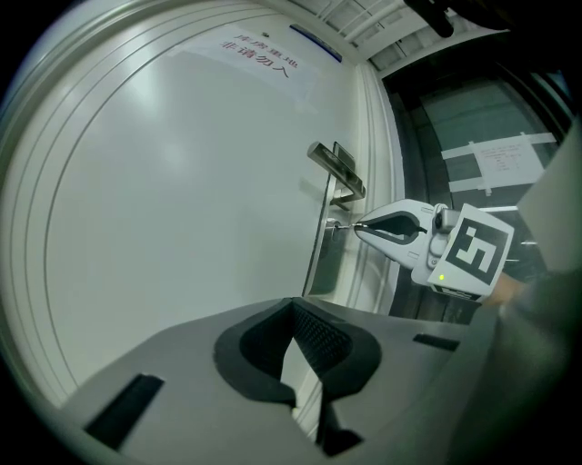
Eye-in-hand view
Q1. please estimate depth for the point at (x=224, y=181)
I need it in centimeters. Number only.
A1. 16.4

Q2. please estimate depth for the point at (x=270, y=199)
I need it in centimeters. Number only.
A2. 19.7

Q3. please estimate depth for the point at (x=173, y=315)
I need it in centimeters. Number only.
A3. 12.6

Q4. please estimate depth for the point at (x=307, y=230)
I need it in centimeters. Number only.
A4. 23.0

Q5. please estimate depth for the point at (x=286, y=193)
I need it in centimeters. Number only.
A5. 21.1

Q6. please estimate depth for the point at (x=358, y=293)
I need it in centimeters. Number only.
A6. 25.1

